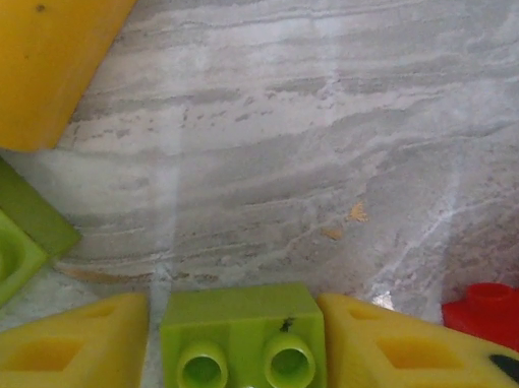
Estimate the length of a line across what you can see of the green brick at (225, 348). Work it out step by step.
True span ≈ 3.1 cm
Endpoints: (162, 351), (324, 345)
Span in the image = sqrt((324 - 162)^2 + (351 - 345)^2) = 162 px
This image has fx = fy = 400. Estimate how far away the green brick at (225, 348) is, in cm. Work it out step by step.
Depth = focal length * true span / span in the image = 400 * 3.1 / 162 = 7.7 cm
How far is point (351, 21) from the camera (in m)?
0.09
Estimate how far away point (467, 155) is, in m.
0.09
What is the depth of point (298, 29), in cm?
9.3
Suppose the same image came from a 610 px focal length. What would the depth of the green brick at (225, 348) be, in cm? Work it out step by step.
Depth = focal length * true span / span in the image = 610 * 3.1 / 162 = 11.7 cm
